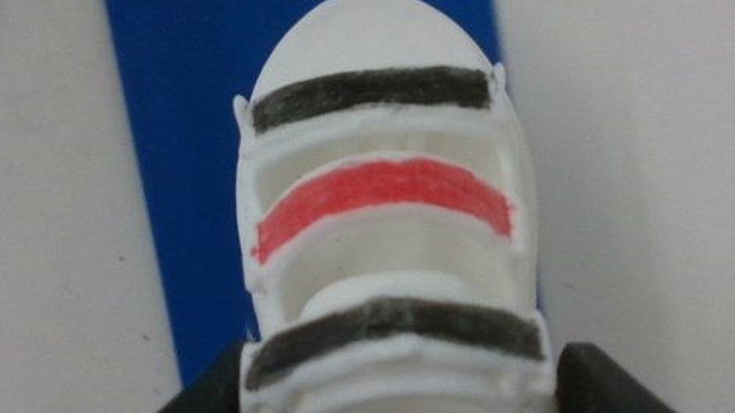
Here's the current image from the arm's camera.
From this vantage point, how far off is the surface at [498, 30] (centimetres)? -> 19.3 cm
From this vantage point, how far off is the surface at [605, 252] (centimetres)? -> 20.1 cm
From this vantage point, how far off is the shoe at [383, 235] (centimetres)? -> 9.8 cm
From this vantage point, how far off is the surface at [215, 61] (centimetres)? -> 17.5 cm
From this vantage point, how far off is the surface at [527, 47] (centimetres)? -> 19.5 cm
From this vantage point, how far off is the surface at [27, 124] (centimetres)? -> 16.6 cm
